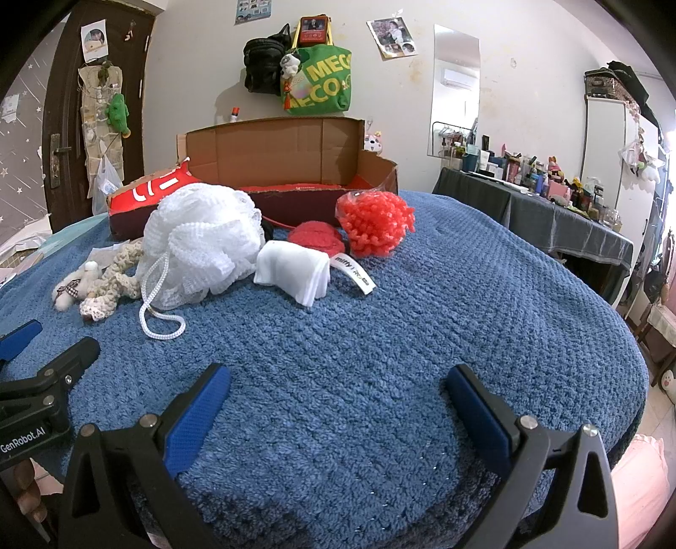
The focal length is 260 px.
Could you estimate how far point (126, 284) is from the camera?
0.436ft

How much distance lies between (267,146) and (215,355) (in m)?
0.445

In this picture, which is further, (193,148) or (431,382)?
(193,148)

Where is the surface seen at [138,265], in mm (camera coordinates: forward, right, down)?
(139, -138, -19)

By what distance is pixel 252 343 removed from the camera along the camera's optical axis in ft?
0.396

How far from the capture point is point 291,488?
63 mm

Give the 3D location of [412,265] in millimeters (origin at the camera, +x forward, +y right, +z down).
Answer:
(201, 59, -22)

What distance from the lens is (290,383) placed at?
0.101 m

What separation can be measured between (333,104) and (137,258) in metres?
1.202

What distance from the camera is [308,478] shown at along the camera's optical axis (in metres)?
0.067

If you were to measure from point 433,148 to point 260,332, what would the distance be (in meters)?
1.456

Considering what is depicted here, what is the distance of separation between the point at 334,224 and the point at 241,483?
0.239m

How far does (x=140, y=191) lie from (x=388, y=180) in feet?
1.154

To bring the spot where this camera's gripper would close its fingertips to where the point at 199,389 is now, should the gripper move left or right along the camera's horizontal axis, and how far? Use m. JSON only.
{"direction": "left", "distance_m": 0.050}

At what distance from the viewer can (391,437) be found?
0.081 metres

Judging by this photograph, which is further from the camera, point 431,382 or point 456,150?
point 456,150

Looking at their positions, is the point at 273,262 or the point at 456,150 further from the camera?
the point at 456,150

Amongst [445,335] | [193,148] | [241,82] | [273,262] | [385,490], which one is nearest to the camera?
[385,490]

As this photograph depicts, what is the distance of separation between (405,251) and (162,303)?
19.5 cm

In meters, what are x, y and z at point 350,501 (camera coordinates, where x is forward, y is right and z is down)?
(0.061, 0.004, 0.064)

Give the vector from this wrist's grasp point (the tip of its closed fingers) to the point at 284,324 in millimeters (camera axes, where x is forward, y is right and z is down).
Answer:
(5, -30, -20)

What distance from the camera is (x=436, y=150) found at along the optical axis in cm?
120.0

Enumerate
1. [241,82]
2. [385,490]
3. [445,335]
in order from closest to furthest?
[385,490], [445,335], [241,82]

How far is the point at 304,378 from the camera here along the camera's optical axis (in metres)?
0.104

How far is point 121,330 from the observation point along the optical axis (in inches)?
4.60

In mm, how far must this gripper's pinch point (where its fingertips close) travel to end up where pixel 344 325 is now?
21

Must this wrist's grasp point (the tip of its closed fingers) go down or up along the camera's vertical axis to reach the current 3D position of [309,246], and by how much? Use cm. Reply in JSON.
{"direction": "up", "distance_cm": 6.7}
